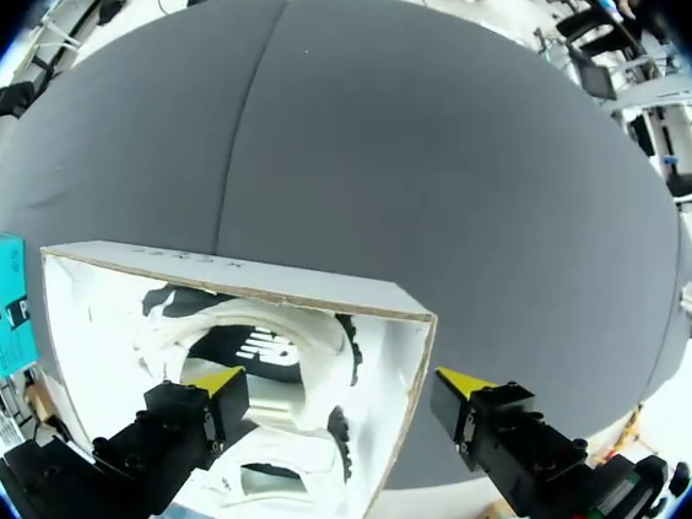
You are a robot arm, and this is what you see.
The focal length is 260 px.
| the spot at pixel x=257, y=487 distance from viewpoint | 6.4 inches |
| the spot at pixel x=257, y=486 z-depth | 6.4 inches |
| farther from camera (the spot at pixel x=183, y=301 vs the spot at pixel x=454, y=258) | The spot at pixel x=454, y=258 |
